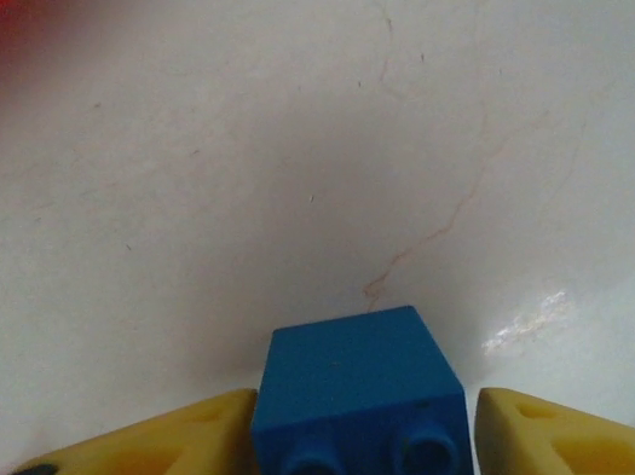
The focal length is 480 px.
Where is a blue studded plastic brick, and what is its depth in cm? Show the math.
Pixel: (362, 439)
Endpoints: (253, 438), (465, 413)
Size in the image = √((465 − 253)² + (438 − 413)²) = 213 px
Physical size ≈ 3.1 cm
Distance = focal length × physical size ÷ size in the image = 480 × 3.1 ÷ 213 = 7.0 cm
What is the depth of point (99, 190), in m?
0.095
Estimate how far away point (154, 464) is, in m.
0.072
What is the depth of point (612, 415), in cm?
11.6
